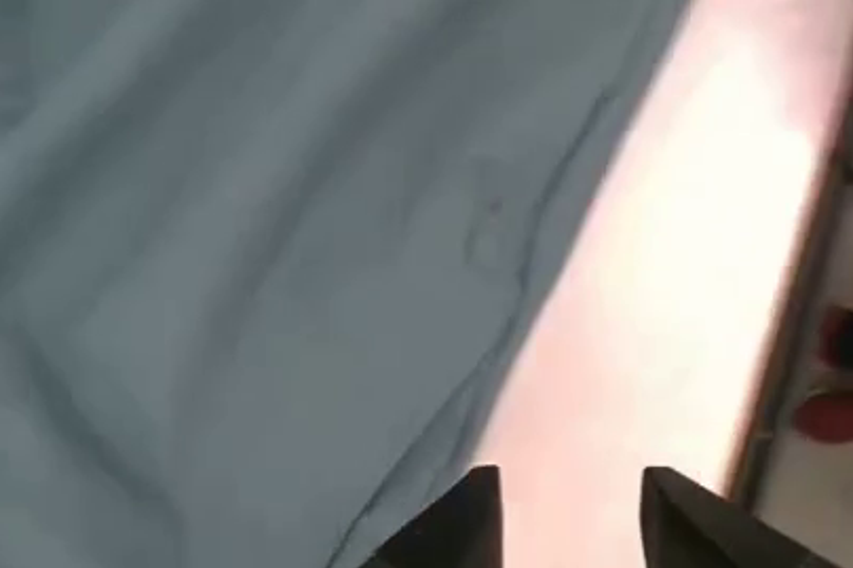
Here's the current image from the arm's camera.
Query: Left or right: where is the teal garment seen at (203, 207) relative to the jaws? Use a full sentence.
Result: The lateral correction needed for the teal garment seen at (203, 207) is to the left.
Query: What's the forward offset of the teal garment seen at (203, 207) from the fingertips along the tool axis? Use a full sentence.
Result: The forward distance from the fingertips along the gripper's pointing direction to the teal garment seen at (203, 207) is 13.8 cm.
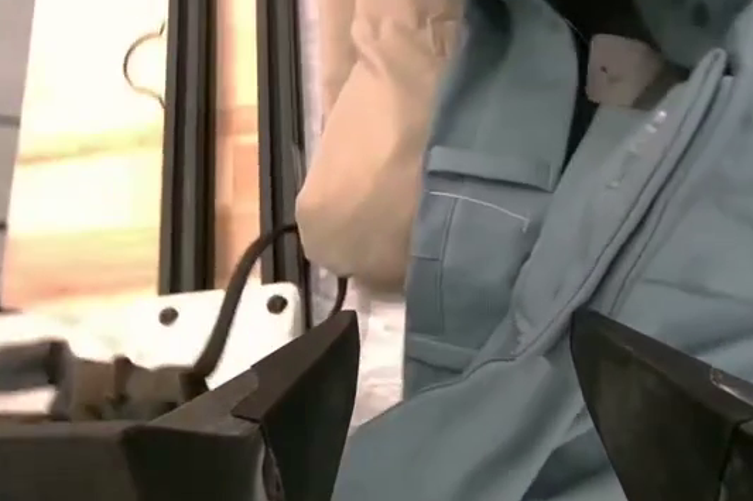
Query: Left or right: where is the cloth seen at (379, 68) relative to the jaws? Use a full sentence.
Result: The lateral correction needed for the cloth seen at (379, 68) is to the left.
Query: What's the forward offset of the cloth seen at (379, 68) from the fingertips along the tool axis? Use a full sentence.
Result: The forward distance from the fingertips along the gripper's pointing direction to the cloth seen at (379, 68) is 16.4 cm.
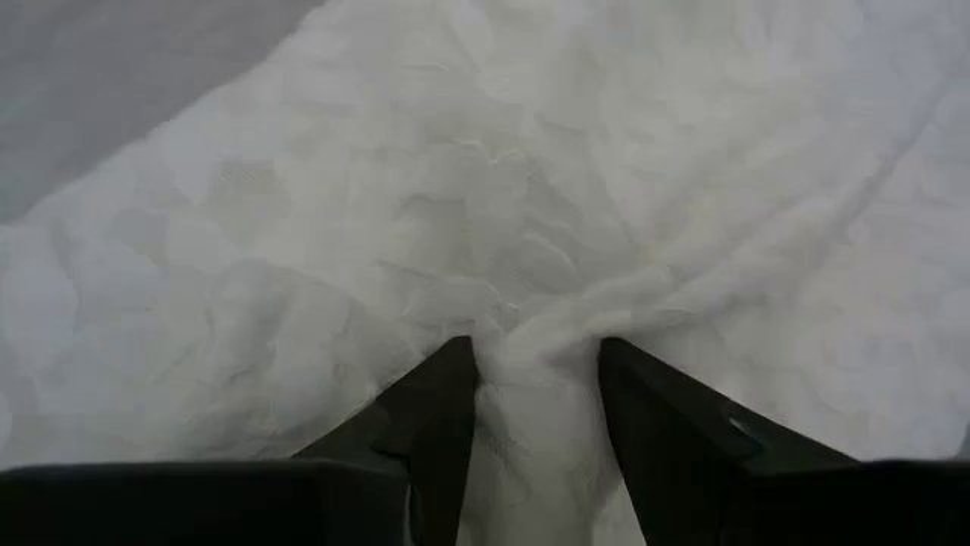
Query: What's the forward offset of the white cloth seen at (540, 175) from the fingertips along the tool axis? Use a full sentence.
Result: The forward distance from the fingertips along the gripper's pointing direction to the white cloth seen at (540, 175) is 2.4 cm.
